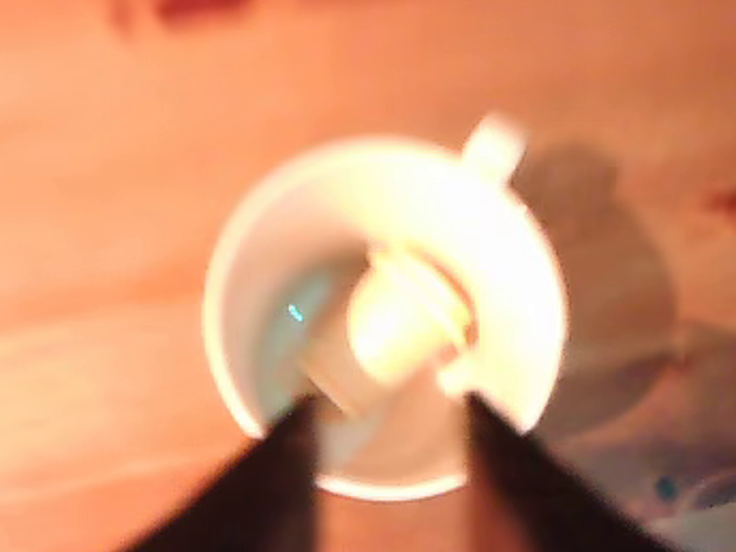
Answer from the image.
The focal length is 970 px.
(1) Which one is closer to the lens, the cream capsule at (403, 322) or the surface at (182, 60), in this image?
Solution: cream capsule at (403, 322)
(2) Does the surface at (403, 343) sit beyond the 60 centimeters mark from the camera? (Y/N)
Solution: N.
